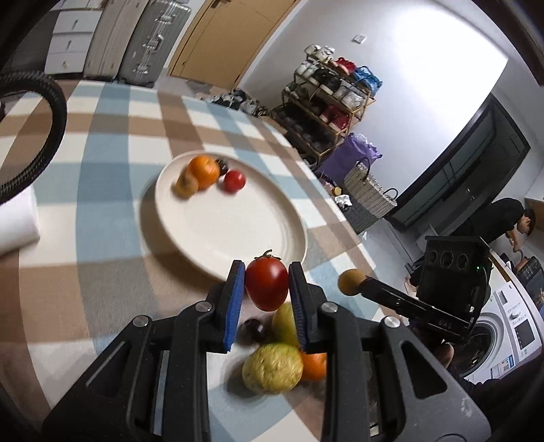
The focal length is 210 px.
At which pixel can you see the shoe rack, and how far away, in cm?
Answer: (326,102), 176cm
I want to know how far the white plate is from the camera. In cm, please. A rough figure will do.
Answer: 27
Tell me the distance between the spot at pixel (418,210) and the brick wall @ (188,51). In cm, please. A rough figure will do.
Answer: Brick wall not found.
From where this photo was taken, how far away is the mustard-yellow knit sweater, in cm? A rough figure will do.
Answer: Not in frame.
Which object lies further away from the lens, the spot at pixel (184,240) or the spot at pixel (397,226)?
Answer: spot at pixel (397,226)
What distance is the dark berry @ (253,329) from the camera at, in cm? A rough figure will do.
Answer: 18
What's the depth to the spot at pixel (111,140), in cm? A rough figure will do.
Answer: 24
